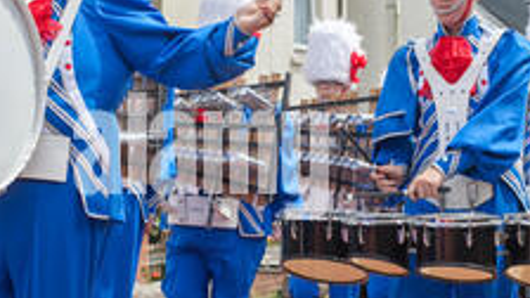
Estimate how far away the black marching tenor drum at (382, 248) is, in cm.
617.2
